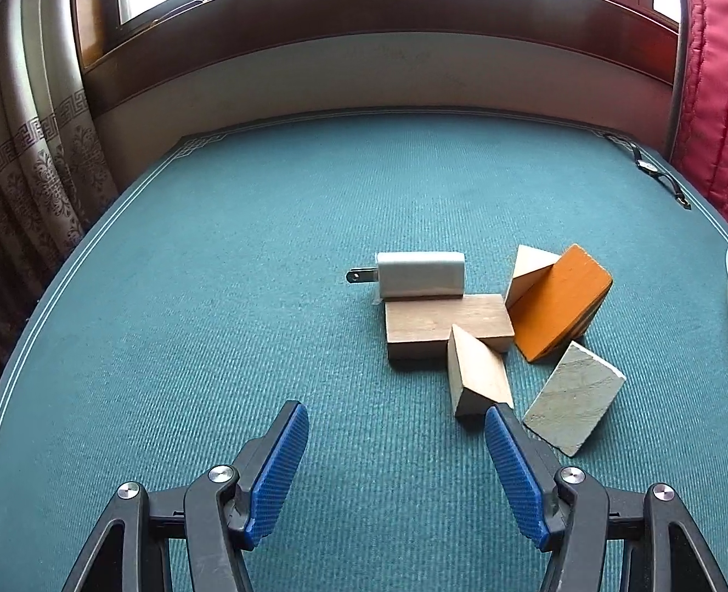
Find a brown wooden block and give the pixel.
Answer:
(443, 324)

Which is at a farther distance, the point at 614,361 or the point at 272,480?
the point at 614,361

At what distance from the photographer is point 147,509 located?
0.059 meters

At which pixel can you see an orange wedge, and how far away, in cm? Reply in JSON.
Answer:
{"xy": [558, 303], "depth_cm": 14.5}

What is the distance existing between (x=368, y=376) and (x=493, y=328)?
0.062 metres

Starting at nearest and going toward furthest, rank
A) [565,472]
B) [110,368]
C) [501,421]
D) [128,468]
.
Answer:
[565,472], [501,421], [128,468], [110,368]

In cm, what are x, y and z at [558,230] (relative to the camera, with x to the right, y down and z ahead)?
(14.2, -5.1, 21.6)

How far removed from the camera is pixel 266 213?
10.27 inches

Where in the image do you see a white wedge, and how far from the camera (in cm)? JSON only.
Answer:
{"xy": [575, 396], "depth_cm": 11.5}

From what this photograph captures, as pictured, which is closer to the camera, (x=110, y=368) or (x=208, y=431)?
(x=208, y=431)

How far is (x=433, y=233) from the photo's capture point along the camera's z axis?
0.222 m

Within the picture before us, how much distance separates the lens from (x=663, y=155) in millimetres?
341

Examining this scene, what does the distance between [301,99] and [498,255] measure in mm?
408

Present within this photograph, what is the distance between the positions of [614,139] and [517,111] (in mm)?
158

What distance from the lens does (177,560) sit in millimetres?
95

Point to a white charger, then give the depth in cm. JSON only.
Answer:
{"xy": [421, 275], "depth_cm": 15.9}

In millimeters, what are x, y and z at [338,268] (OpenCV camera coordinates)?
(-16, -17, 205)

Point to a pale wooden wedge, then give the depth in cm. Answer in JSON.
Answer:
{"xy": [476, 377], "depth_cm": 12.4}

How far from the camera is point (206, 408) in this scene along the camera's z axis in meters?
0.148

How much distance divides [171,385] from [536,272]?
19.9 cm

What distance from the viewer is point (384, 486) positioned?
0.384ft

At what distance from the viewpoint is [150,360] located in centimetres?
17.1

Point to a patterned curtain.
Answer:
(21, 166)
